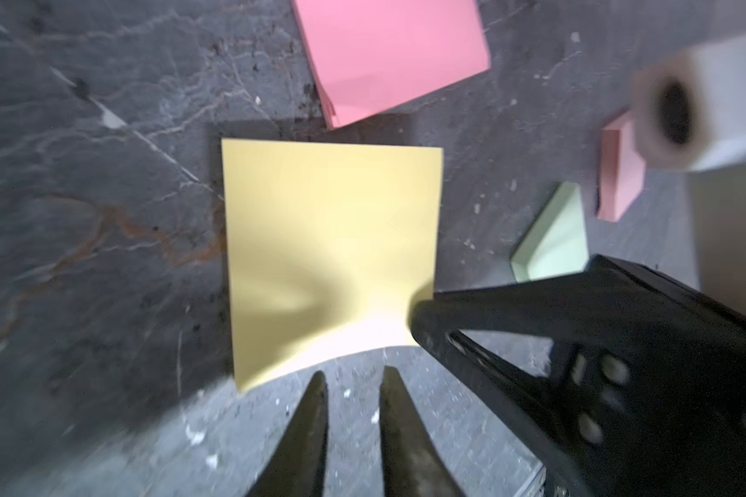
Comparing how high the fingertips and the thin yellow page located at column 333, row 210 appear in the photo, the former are lower.
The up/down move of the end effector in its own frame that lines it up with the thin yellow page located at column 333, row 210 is 48 mm up.
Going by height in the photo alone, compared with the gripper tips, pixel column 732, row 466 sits lower.
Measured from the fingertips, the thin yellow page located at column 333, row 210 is 55 mm away.
